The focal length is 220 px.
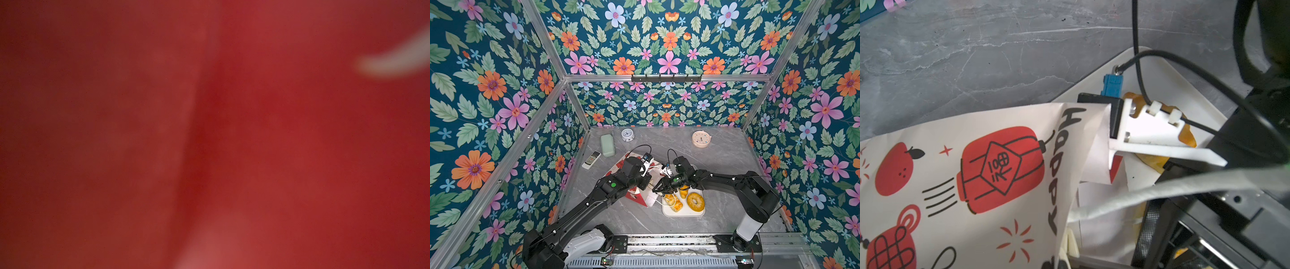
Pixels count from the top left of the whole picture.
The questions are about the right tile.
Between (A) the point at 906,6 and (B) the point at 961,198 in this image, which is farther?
(A) the point at 906,6

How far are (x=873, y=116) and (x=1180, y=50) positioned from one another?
1.637 feet

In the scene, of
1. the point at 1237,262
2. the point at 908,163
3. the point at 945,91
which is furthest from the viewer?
the point at 945,91

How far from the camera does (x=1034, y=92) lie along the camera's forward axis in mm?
339

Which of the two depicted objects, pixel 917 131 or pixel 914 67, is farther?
pixel 914 67

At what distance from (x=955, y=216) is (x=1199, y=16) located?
1.577 feet

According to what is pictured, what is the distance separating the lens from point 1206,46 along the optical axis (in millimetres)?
395

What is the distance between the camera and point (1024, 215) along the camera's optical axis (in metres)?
0.136

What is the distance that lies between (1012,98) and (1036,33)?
12.7 cm

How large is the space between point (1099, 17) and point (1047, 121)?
31.8cm

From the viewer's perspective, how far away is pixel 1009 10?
40.2cm

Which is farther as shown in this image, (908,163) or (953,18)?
(953,18)

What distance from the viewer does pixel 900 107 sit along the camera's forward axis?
314mm

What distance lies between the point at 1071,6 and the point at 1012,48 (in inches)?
5.43

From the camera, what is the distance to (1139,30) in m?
0.401

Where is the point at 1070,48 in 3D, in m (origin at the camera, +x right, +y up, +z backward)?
(-0.011, 0.134, -0.376)

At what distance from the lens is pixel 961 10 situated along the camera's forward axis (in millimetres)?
396

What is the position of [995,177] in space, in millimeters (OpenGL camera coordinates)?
(-59, -30, -154)

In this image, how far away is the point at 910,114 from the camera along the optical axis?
311 millimetres

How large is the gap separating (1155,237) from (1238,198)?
4.5 cm

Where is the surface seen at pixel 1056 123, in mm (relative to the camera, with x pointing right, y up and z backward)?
(-14, 7, -153)

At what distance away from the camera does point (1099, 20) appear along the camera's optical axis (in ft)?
1.327

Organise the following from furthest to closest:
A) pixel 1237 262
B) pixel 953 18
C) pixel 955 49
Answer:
pixel 953 18, pixel 955 49, pixel 1237 262
